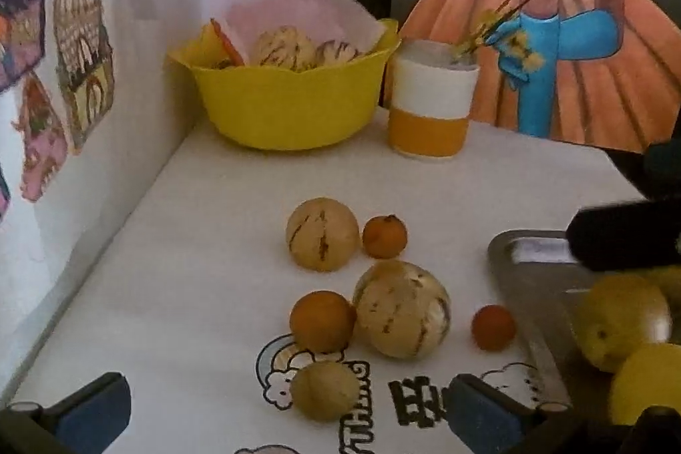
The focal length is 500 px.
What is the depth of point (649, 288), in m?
0.21
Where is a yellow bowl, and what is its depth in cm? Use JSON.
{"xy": [260, 106], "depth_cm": 39.4}
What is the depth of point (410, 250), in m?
0.33
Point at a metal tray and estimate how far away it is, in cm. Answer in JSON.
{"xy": [542, 272], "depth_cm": 30.5}
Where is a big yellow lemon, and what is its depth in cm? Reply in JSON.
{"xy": [664, 374], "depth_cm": 16.6}
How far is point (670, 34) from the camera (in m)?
0.62
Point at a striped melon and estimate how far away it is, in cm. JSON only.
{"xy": [401, 305], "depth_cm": 21.8}
